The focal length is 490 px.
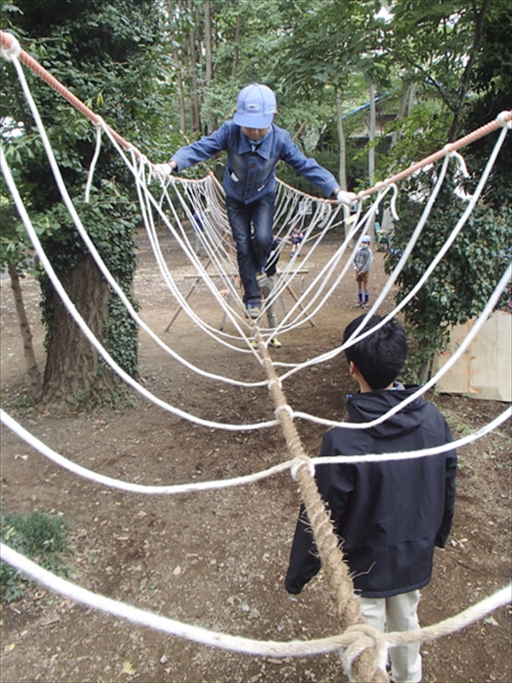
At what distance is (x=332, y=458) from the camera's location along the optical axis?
875 millimetres

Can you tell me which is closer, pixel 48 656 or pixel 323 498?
pixel 323 498

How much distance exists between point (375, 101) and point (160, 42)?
26.1 feet

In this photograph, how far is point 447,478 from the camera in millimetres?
1138

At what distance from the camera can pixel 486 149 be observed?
2871mm

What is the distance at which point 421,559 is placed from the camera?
1.09m

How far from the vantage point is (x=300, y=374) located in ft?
13.1

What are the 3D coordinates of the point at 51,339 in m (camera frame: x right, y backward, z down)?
(-1.41, -3.41, -0.01)

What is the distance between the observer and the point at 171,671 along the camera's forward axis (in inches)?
60.7

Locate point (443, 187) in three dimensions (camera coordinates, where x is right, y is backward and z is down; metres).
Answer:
(1.09, -2.86, -0.89)

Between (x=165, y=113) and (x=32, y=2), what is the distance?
0.99 metres

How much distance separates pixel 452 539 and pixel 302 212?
2562 mm

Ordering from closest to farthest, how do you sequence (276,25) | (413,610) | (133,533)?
(413,610)
(133,533)
(276,25)

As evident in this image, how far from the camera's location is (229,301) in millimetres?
5480

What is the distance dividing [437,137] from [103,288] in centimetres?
235

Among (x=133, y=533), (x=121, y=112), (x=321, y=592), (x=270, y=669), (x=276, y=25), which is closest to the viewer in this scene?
(x=270, y=669)

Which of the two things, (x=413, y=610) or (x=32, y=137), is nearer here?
(x=413, y=610)

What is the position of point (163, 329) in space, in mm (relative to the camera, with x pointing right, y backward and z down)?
(-1041, -5539, -139)

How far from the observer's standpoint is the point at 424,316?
299 cm

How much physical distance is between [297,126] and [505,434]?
9879 mm

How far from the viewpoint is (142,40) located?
3135 mm

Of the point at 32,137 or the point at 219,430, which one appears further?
the point at 219,430

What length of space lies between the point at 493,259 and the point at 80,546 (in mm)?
2594
